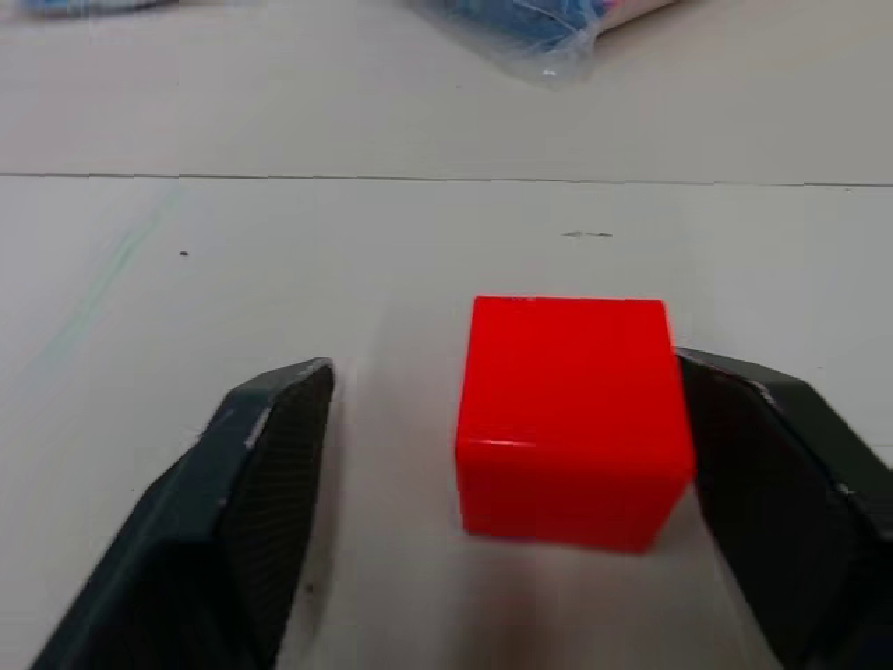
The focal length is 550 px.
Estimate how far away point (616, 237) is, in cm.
13.5
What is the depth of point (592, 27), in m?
0.182
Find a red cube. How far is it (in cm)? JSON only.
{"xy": [575, 454], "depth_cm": 7.3}
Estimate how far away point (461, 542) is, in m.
0.091
